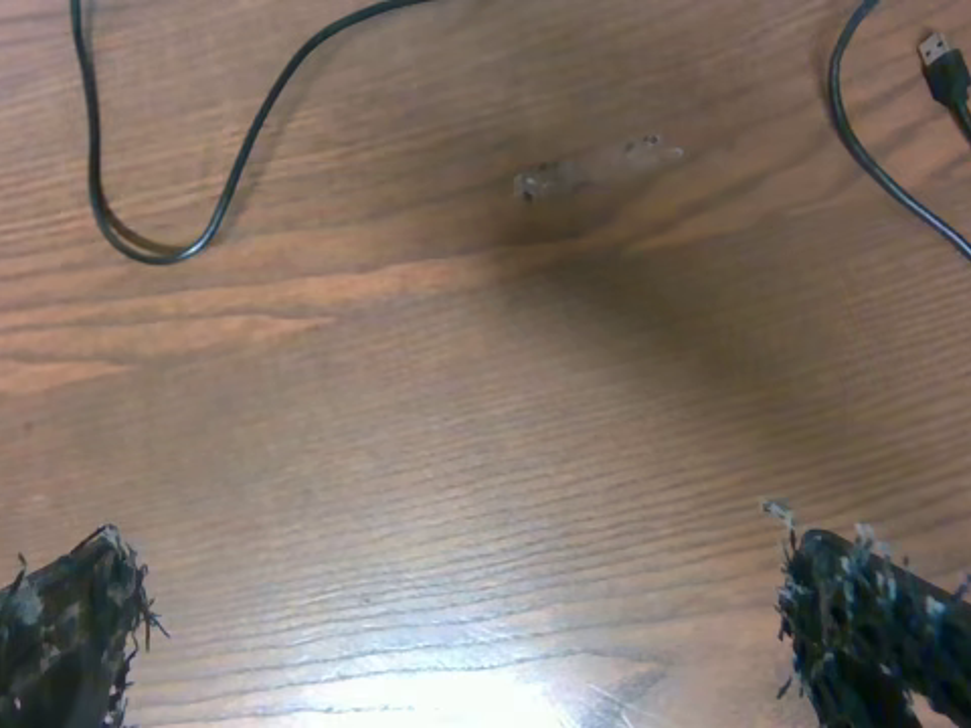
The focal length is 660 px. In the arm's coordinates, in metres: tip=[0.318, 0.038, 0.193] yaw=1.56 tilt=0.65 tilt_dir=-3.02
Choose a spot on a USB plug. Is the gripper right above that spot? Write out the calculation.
USB plug: pixel (945, 73)
Where the gripper would land: (491, 536)
Error right in the image ≈ 0.211 m
Error up in the image ≈ 0.207 m
Image right, in the arm's axes = (cos(yaw), sin(yaw)) = (cos(1.56), sin(1.56)) = (0.011, 1.000)
Image up, in the arm's axes = (-sin(yaw), cos(yaw)) = (-1.000, 0.011)
Move = error right × image right + error up × image up = 0.211 × (0.011, 1.000) + 0.207 × (-1.000, 0.011) = (-0.205, 0.213) m
Goal = tip + move = (0.318, 0.038) + (-0.205, 0.213) = (0.113, 0.251) m
Distance to move = √((-0.205)² + 0.213²) = 0.296 m
Lined up (within 0.02 m)? 0.296 ≥ 0.02, so no
